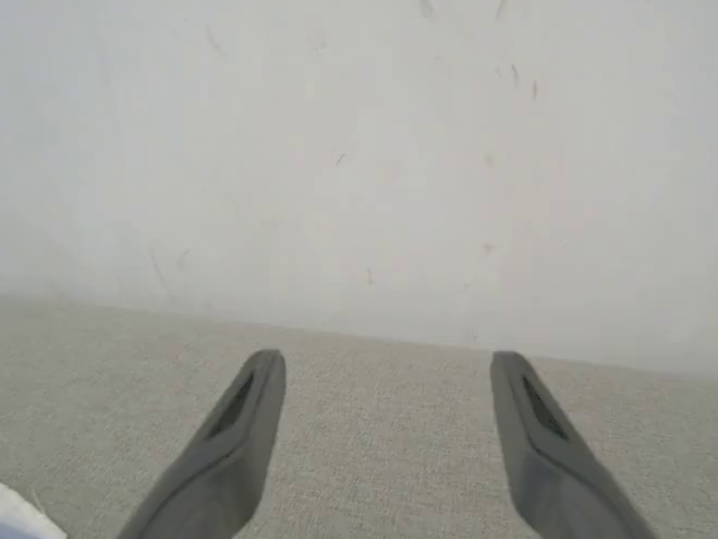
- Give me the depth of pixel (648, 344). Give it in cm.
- Maybe 55.8 centimeters.
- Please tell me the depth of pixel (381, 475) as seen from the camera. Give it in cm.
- Estimated at 30.6 centimeters.
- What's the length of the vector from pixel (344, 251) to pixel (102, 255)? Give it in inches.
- Roughly 12.6 inches in a straight line.
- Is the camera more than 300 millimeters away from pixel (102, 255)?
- Yep.
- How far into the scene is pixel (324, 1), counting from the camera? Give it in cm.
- Close to 47.8 centimeters.
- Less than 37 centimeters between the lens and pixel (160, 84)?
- Nope.
